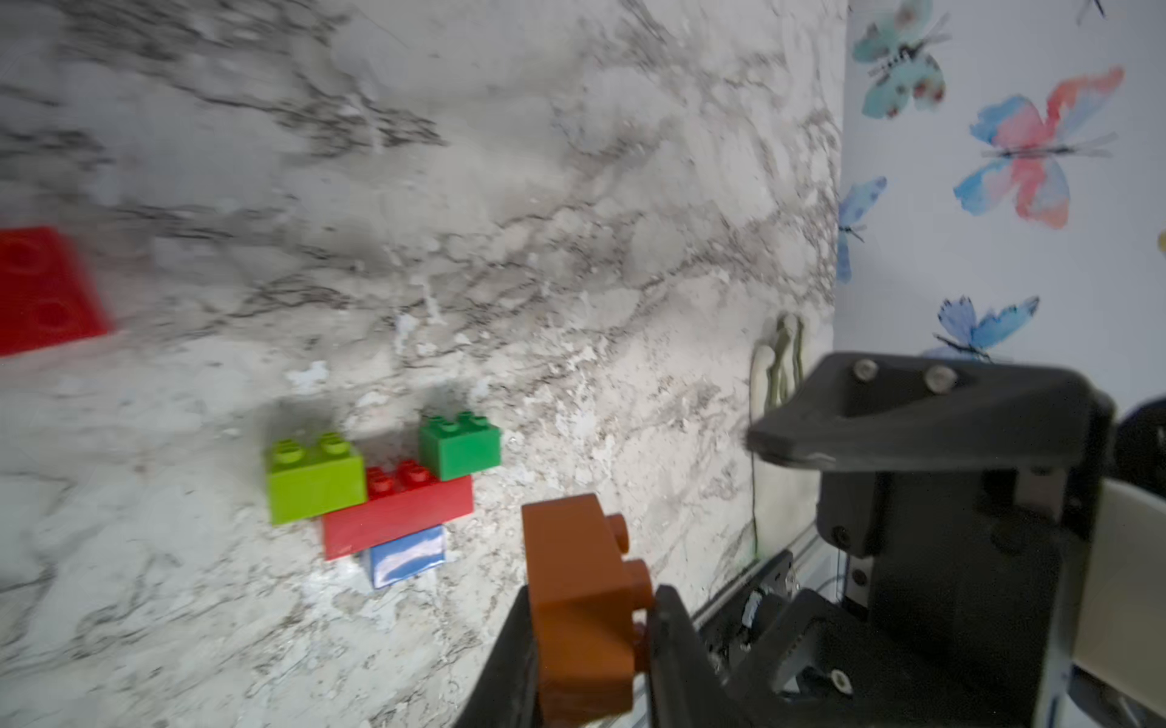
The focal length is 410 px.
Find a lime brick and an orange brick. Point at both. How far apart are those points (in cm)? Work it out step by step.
Lime brick: pixel (314, 483), depth: about 16.0 cm
Orange brick: pixel (568, 554), depth: about 8.4 cm
Difference across the image: about 10.3 cm
Depth difference = 16.0 - 8.4 = 7.6 cm
Distance = sqrt(difference across the image^2 + depth difference^2) = sqrt(10.3^2 + 7.6^2) = 12.8 cm
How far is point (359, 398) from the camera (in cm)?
19.6
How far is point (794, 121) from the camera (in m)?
0.456
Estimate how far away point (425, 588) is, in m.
0.227
